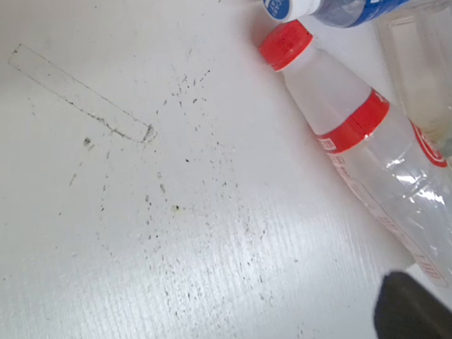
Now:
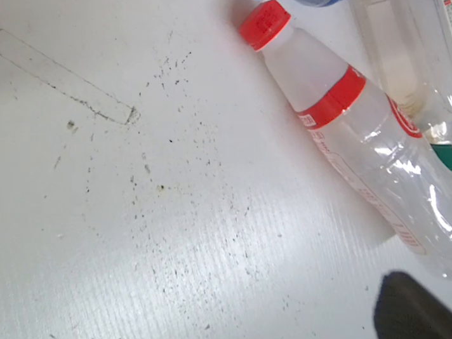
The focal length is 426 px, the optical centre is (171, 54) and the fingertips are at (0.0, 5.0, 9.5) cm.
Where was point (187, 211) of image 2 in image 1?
[202, 233]
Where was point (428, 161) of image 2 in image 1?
out of view
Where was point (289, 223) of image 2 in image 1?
[305, 248]
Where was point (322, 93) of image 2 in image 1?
[344, 117]
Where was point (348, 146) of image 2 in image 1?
[369, 173]
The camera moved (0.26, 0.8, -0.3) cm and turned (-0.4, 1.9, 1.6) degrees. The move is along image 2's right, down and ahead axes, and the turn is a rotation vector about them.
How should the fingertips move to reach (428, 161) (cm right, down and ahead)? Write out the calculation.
Match in image 1: out of view, so can't triangulate
Depth by eye ≈ 25.5 cm
Right of the camera ≈ 15.4 cm
Down from the camera ≈ 6.0 cm
From the fingertips = (right, down, depth) − fingertips = (15.4, 6.0, 25.5) − (0.0, 5.0, 9.5) = (15.4, 1.0, 16.0) cm
Would closing now pinch that exact spot? no
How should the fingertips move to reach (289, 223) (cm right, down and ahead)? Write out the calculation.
Match in image 1: (305, 248)
Lens distortion: small, but non-square pixels can throw off triangulation
Depth by eye ≈ 27.6 cm
Right of the camera ≈ 7.7 cm
Down from the camera ≈ 10.3 cm
From the fingertips = (right, down, depth) − fingertips = (7.7, 10.3, 27.6) − (0.0, 5.0, 9.5) = (7.7, 5.3, 18.1) cm
Would closing now pinch that exact spot? no
